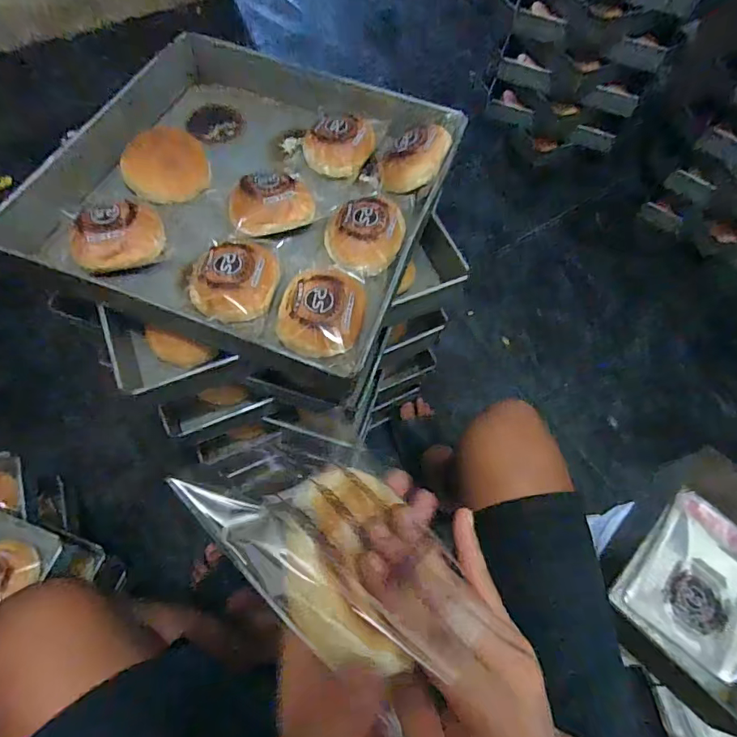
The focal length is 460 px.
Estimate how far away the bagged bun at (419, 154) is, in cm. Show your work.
Opposite edges: (441, 125), (386, 192)
Real size ≈ 10.8 cm
Apparent size = √((441 - 386)² + (192 - 125)²) = 87 px
Distance from the camera = focal length · real size / apparent size = 460 · 10.8 / 87 = 57.1 cm
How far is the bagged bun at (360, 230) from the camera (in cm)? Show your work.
Opposite edges: (323, 237), (405, 236)
Real size ≈ 9.4 cm
Apparent size = √((405 - 323)² + (237 - 236)²) = 82 px
Distance from the camera = focal length · real size / apparent size = 460 · 9.4 / 82 = 52.7 cm
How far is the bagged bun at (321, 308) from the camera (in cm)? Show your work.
Opposite edges: (276, 313), (365, 313)
Real size ≈ 9.2 cm
Apparent size = 365 - 276 = 89 px
Distance from the camera = focal length · real size / apparent size = 460 · 9.2 / 89 = 47.6 cm
